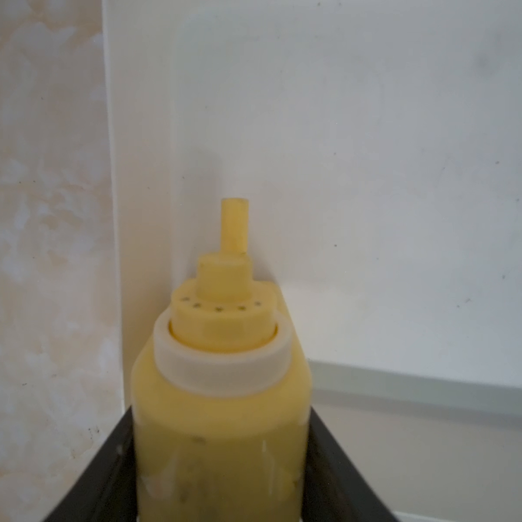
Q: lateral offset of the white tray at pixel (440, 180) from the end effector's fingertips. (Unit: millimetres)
87 mm to the right
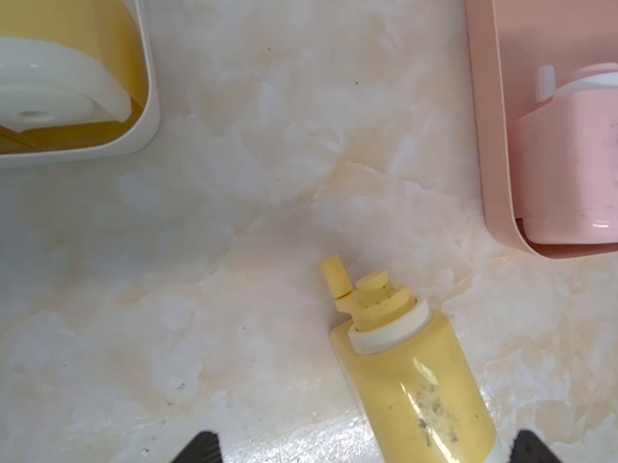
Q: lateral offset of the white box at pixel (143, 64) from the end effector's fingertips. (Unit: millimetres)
101 mm to the left
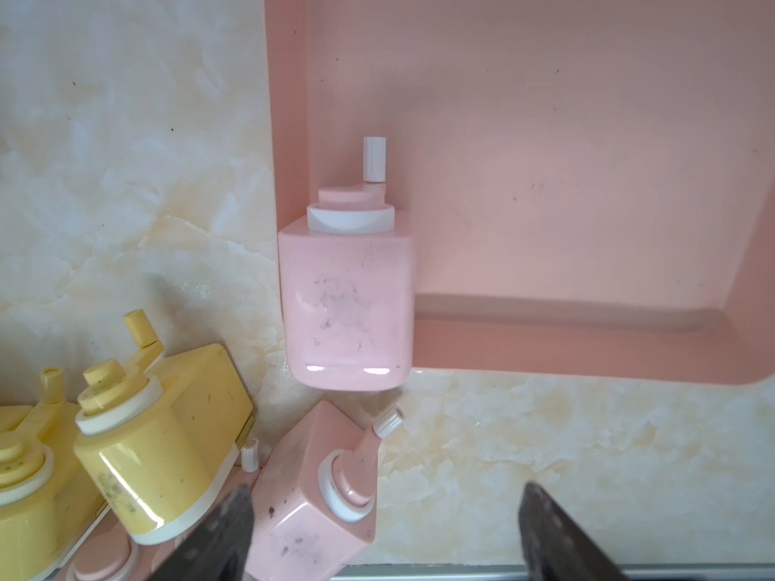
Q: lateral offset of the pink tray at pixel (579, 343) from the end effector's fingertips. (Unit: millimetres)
113 mm to the right
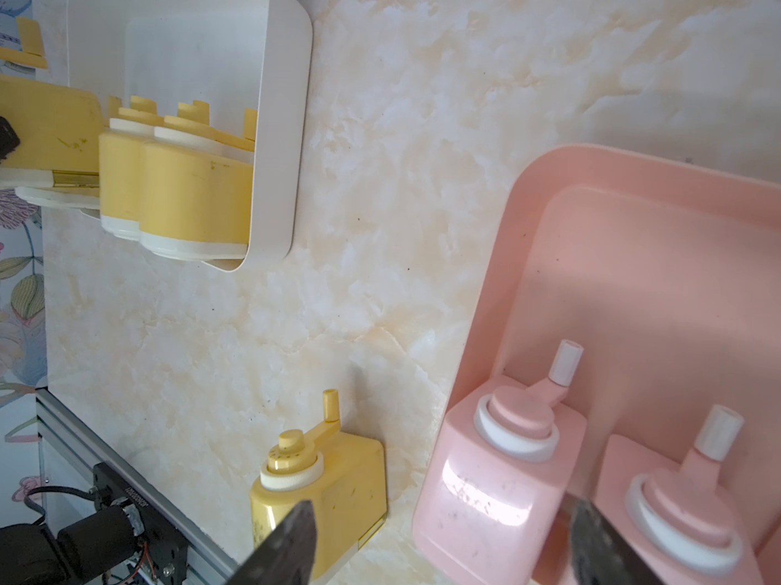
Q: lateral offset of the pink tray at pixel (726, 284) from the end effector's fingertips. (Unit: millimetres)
125 mm to the right
